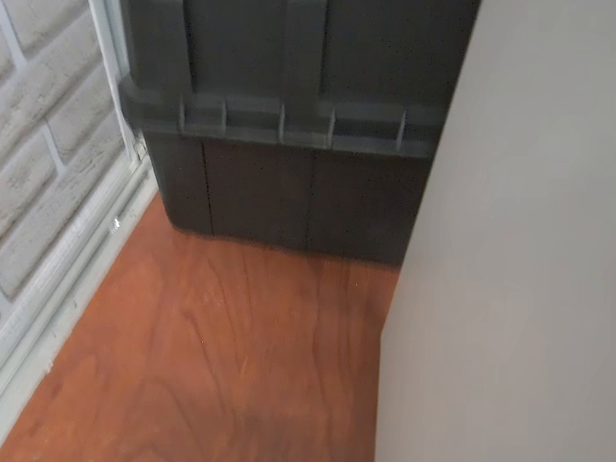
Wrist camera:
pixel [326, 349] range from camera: 28.2cm
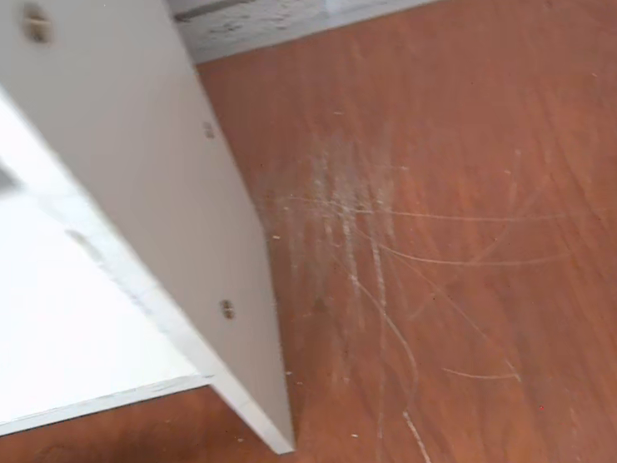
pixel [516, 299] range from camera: 32.8cm
